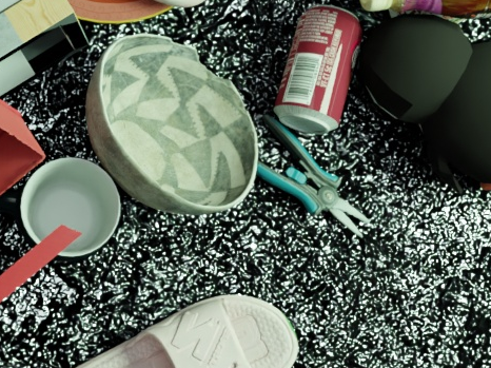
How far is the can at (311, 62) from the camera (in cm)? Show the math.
Edge pixels: (334, 6), (302, 135)
Physical span ≈ 12.8 cm
Apparent span = √((334 - 302)² + (135 - 6)²) = 133 px
Focal length ≈ 970 px
Depth = focal length × physical span / apparent span = 970 × 12.8 / 133 = 93.4 cm
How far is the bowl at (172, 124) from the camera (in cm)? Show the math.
Edge pixels: (170, 39), (170, 212)
Physical span ≈ 15.7 cm
Apparent span = 212 - 39 = 173 px
Depth = focal length × physical span / apparent span = 970 × 15.7 / 173 = 88.0 cm
